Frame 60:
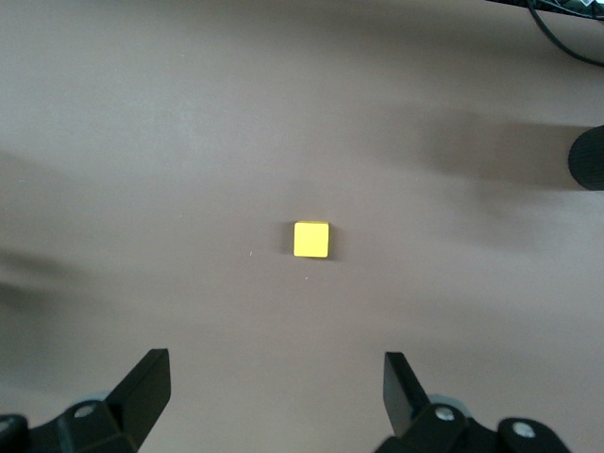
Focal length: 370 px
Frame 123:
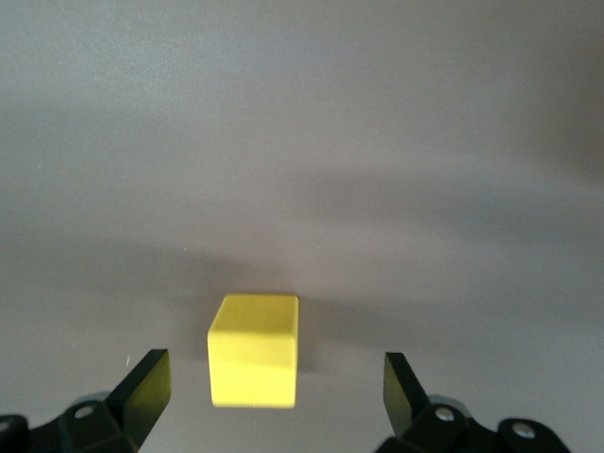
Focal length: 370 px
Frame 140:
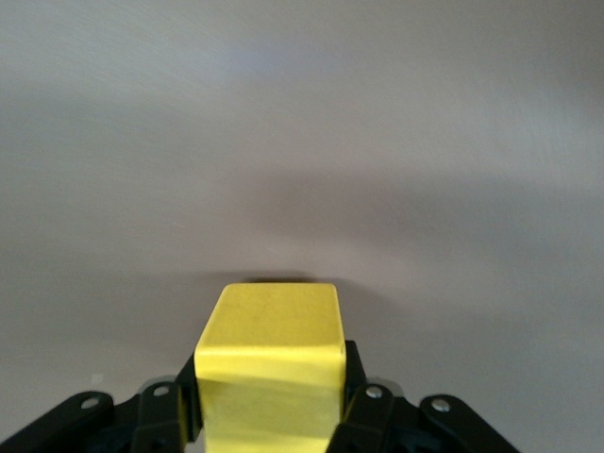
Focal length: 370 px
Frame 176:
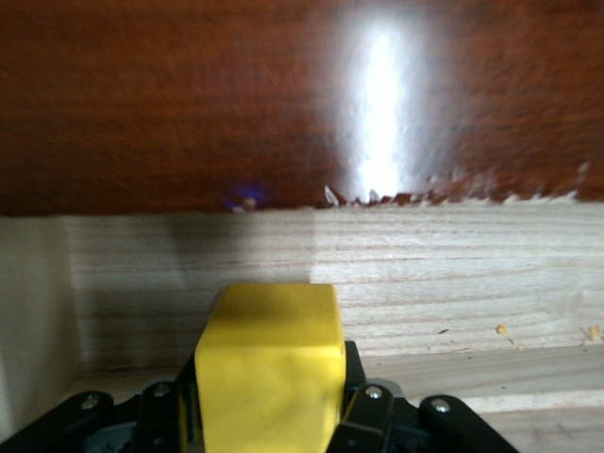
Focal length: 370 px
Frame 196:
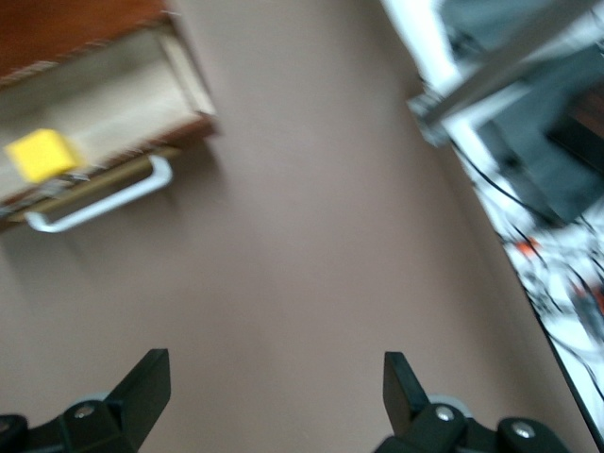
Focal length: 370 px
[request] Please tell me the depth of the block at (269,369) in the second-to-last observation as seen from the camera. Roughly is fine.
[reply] around 12 centimetres
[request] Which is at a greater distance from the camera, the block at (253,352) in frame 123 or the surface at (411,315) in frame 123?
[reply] the surface at (411,315) in frame 123
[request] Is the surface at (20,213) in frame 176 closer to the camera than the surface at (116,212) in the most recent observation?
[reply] yes
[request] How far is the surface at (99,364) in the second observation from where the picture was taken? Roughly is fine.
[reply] around 26 centimetres
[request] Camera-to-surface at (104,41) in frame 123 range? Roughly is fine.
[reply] around 20 centimetres
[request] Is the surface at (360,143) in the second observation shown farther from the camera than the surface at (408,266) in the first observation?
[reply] no
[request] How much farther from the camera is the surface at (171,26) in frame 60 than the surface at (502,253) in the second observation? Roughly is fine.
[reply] 33 centimetres
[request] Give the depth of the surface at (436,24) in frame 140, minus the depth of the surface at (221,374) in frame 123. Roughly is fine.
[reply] -6 centimetres
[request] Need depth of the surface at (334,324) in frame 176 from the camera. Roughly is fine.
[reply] around 13 centimetres
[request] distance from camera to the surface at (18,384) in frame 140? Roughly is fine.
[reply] around 20 centimetres
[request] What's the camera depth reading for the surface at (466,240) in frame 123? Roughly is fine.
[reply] around 24 centimetres
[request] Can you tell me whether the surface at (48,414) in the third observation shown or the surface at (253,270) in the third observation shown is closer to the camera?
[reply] the surface at (48,414) in the third observation shown
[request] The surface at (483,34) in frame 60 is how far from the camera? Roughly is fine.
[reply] around 54 centimetres
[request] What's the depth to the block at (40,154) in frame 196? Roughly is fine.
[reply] around 40 centimetres
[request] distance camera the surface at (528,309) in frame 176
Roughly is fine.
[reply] around 20 centimetres
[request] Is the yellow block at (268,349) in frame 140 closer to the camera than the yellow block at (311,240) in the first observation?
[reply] yes
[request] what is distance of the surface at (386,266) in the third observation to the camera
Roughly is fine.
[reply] around 18 centimetres
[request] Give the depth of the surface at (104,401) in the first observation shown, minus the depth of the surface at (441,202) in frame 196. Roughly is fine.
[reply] -52 centimetres
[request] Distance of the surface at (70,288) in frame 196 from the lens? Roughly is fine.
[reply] around 56 centimetres
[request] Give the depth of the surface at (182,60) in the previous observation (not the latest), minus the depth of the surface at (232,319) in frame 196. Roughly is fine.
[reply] -50 centimetres
